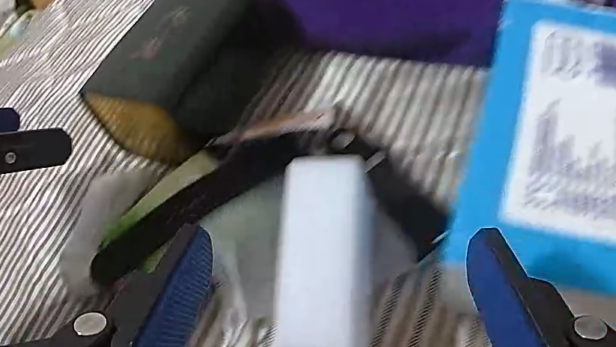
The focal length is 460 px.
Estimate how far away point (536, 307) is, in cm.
8.0
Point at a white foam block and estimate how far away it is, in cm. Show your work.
Pixel: (327, 218)
Edges: (279, 256), (371, 260)
Apparent size = √((371 − 279)² + (260 − 256)²) = 92 px
True size ≈ 3.4 cm
Depth = focal length × true size / apparent size = 460 × 3.4 / 92 = 17.0 cm
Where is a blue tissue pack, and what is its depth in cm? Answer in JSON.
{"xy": [568, 164], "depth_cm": 16.1}
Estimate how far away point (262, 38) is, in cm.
29.9
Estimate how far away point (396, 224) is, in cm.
21.9
